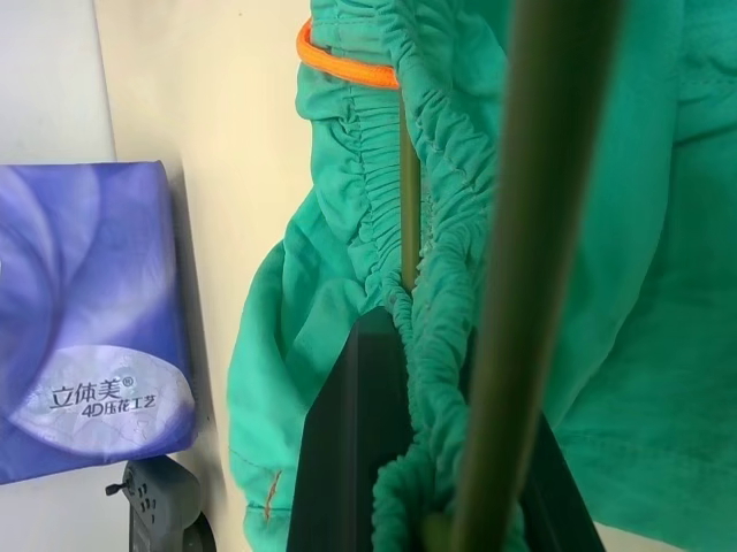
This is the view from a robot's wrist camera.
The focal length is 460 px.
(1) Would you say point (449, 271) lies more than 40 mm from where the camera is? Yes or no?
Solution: yes
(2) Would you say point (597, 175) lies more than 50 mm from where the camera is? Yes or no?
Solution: yes
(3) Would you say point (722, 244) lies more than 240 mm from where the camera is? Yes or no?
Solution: no
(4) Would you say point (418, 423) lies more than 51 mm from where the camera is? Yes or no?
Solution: yes
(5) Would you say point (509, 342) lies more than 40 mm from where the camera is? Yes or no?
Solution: yes
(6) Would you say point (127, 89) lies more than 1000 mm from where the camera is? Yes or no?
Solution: no
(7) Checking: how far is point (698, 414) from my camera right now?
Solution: It's 119 mm away.
